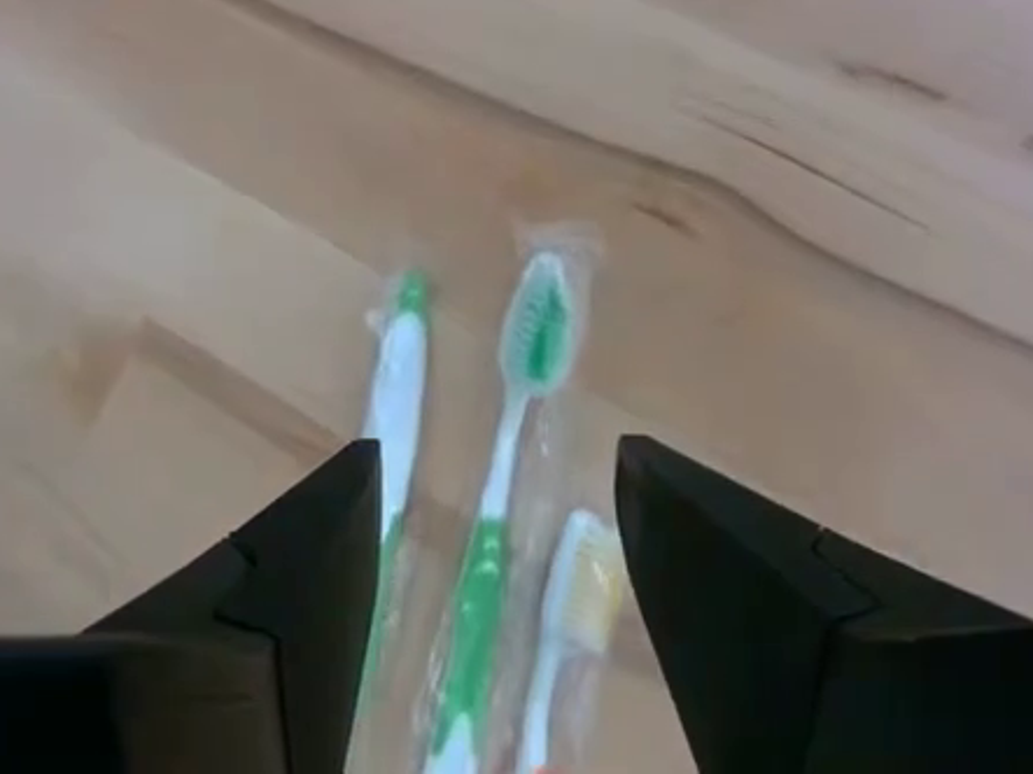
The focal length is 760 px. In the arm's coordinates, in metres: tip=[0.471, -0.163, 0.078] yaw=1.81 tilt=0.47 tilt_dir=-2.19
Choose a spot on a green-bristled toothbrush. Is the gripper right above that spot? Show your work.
Green-bristled toothbrush: at (535, 353)
Where the gripper would land: (589, 423)
Offset right in the image ≈ -0.013 m
Offset up in the image ≈ 0.017 m
Image right, in the arm's axes = (cos(yaw), sin(yaw)) = (cos(1.81), sin(1.81)) = (-0.237, 0.972)
Image up, in the arm's axes = (-sin(yaw), cos(yaw)) = (-0.972, -0.237)
Move = offset right × image right + offset up × image up = -0.013 × (-0.237, 0.972) + 0.017 × (-0.972, -0.237) = (-0.013, -0.017) m
New position = tip + move = (0.471, -0.163) + (-0.013, -0.017) = (0.458, -0.180) m
Distance to move = √((-0.013)² + (-0.017)²) = 0.021 m
Lined up (within 0.02 m)? 0.021 ≥ 0.02, so no
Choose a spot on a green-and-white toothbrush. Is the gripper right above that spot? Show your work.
Green-and-white toothbrush: at (395, 402)
Where the gripper would land: (589, 423)
Offset right in the image ≈ -0.050 m
Offset up in the image ≈ 0.004 m
Image right, in the arm's axes = (cos(yaw), sin(yaw)) = (cos(1.81), sin(1.81)) = (-0.237, 0.972)
Image up, in the arm's axes = (-sin(yaw), cos(yaw)) = (-0.972, -0.237)
Move = offset right × image right + offset up × image up = -0.050 × (-0.237, 0.972) + 0.004 × (-0.972, -0.237) = (0.008, -0.050) m
New position = tip + move = (0.471, -0.163) + (0.008, -0.050) = (0.479, -0.213) m
Distance to move = √(0.008² + (-0.050)²) = 0.051 m
Lined up (within 0.02 m)? 0.051 ≥ 0.02, so no
